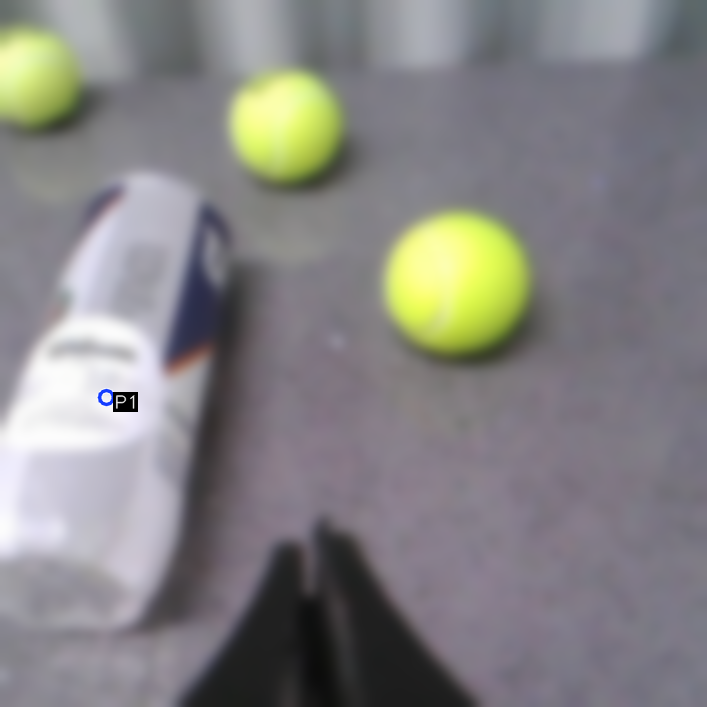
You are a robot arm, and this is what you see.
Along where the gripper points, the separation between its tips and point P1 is eighteen centimetres.
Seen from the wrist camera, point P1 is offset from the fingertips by eight centimetres left.
